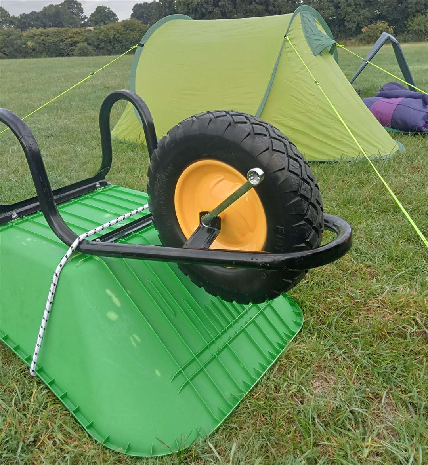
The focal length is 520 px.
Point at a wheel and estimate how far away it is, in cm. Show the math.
Pixel: (250, 217)
Opposite edges: (183, 121), (294, 285)
Size in pixels = √((294 − 183)² + (285 − 121)²) = 198 px
True size ≈ 44.9 cm
Distance = focal length × true size ÷ size in pixels = 520 × 44.9 ÷ 198 = 117.9 cm
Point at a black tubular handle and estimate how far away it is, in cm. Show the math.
Pixel: (234, 255)
Opposite edges: (81, 251), (350, 247)
Size in pixels = √((350 − 81)² + (251 − 247)²) = 269 px
True size ≈ 57.5 cm
Distance = focal length × true size ÷ size in pixels = 520 × 57.5 ÷ 269 = 111.2 cm
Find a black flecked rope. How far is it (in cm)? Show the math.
Pixel: (58, 276)
Opposite edges: (29, 372), (143, 205)
Size in pixels = √((143 − 29)² + (372 − 205)²) = 202 px
True size ≈ 51.7 cm
Distance = focal length × true size ÷ size in pixels = 520 × 51.7 ÷ 202 = 133.1 cm
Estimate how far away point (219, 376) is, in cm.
134.4
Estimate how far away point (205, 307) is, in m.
1.412
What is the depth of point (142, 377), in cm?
128.0
